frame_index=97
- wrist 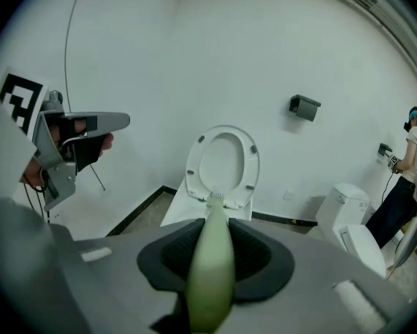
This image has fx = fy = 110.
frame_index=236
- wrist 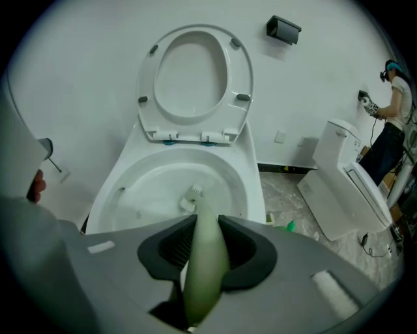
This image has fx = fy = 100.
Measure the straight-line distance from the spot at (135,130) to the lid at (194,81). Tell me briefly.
approx 25.3 centimetres
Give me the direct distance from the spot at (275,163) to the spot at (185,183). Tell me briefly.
~81.9 centimetres
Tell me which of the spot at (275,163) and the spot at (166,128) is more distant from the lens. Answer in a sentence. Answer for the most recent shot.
My answer is the spot at (275,163).
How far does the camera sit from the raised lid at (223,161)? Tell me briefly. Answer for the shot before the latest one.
Around 54.5 centimetres.
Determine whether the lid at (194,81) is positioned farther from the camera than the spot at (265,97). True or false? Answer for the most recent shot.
false
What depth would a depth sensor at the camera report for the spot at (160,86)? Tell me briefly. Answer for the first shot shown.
Maybe 77.8 centimetres.
